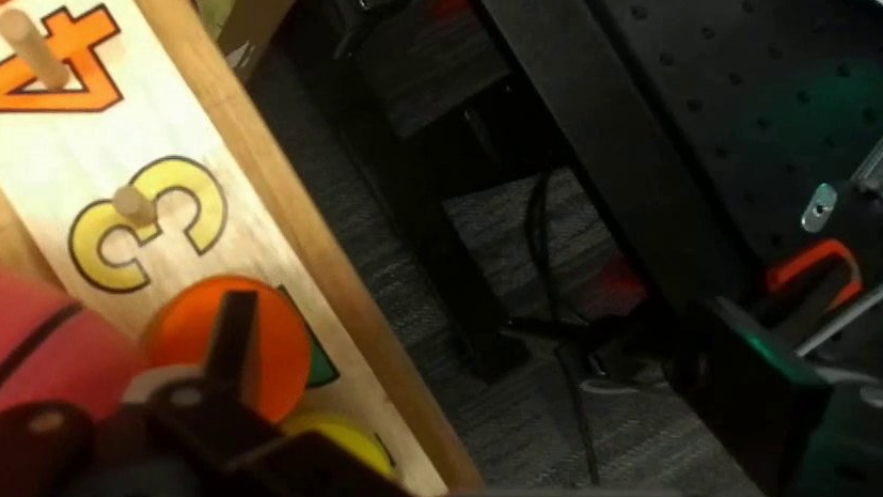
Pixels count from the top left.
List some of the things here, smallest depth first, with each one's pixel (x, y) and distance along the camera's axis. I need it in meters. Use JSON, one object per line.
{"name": "orange ring", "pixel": [179, 332], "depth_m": 0.178}
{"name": "orange clamp", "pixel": [778, 276], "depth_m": 0.369}

